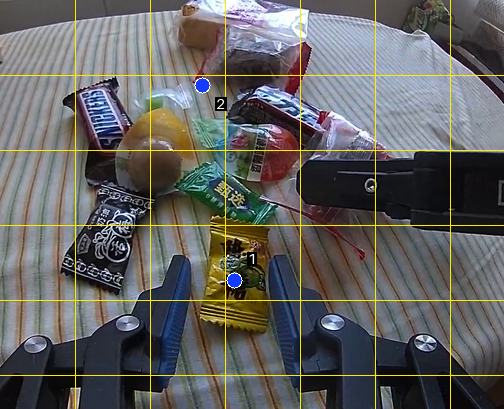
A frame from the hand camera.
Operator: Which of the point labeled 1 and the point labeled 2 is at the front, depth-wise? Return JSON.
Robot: {"answer": "point labeled 1"}
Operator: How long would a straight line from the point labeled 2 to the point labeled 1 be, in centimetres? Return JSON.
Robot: {"answer_cm": 15.7}
